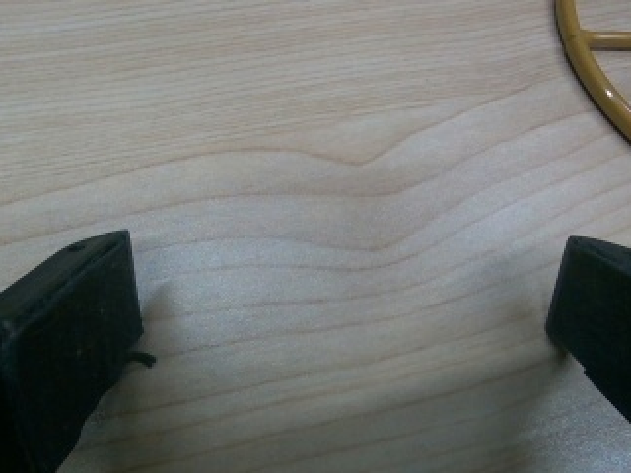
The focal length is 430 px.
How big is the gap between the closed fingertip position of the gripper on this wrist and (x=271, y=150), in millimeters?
36

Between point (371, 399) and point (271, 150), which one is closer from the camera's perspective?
point (371, 399)

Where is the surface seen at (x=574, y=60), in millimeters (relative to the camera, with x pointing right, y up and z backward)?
(79, 54, -132)

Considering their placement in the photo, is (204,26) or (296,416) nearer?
(296,416)

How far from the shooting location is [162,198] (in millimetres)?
111

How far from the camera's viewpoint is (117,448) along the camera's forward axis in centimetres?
8.8

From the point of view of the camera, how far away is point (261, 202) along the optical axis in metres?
0.111

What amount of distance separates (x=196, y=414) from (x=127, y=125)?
0.081 meters

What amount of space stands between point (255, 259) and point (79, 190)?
51mm

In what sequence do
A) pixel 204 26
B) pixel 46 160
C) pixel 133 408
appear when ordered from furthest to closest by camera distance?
pixel 204 26, pixel 46 160, pixel 133 408

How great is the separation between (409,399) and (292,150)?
69 millimetres

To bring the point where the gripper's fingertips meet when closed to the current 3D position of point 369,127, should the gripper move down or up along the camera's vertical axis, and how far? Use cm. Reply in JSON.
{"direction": "up", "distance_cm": 3.8}

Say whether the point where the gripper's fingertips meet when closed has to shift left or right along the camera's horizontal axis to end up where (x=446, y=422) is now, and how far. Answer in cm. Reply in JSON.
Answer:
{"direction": "right", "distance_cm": 2.2}

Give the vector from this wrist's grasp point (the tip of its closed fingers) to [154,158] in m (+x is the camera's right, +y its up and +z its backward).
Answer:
(-0.051, 0.029, -0.002)

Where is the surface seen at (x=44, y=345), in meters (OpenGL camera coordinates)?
(-0.039, -0.016, -0.059)

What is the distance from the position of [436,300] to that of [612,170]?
0.203 feet

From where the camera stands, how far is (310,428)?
0.091 m

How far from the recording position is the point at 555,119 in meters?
0.123

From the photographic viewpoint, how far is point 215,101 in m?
0.124

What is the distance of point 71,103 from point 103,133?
0.62 inches

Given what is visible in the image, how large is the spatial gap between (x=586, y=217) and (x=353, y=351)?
0.069 m

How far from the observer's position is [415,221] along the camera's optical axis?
0.364 feet

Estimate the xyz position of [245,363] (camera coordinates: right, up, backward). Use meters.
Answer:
(-0.016, -0.029, -0.096)

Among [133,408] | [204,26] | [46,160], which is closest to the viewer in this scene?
[133,408]

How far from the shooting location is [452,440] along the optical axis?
91 millimetres

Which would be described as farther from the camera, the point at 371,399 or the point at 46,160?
the point at 46,160

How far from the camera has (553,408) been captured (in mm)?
94
